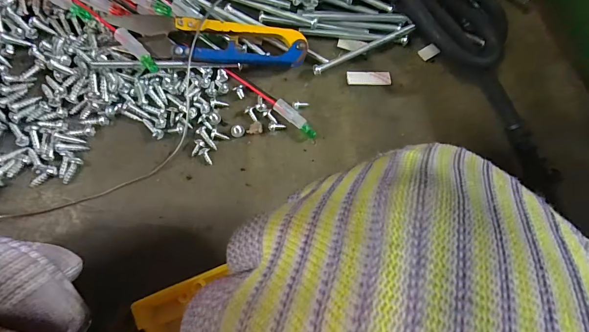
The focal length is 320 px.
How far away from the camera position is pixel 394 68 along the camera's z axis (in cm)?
18.4

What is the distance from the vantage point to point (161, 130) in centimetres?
16.5

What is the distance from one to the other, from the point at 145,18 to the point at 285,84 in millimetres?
79

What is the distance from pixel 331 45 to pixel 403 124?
6.0cm

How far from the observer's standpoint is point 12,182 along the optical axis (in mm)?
156

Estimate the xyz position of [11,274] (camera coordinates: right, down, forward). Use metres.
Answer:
(-0.078, 0.030, 0.088)

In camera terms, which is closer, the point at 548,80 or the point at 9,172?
the point at 9,172

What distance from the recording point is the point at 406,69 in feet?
0.604

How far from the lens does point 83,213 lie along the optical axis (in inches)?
6.32

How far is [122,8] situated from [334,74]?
0.378ft

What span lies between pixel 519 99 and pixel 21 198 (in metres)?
0.273

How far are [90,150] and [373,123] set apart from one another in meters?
0.150

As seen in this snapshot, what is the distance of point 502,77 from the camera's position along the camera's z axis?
0.190 meters

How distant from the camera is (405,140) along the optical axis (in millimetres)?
180

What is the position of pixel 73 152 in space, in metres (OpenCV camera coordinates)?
(-0.110, -0.007, 0.160)

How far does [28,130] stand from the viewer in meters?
0.157

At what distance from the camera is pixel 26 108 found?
0.523ft

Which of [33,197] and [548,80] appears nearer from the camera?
[33,197]

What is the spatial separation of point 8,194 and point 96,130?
50mm

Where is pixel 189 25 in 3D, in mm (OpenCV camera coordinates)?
(-54, -72, 164)

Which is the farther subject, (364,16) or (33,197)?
(364,16)
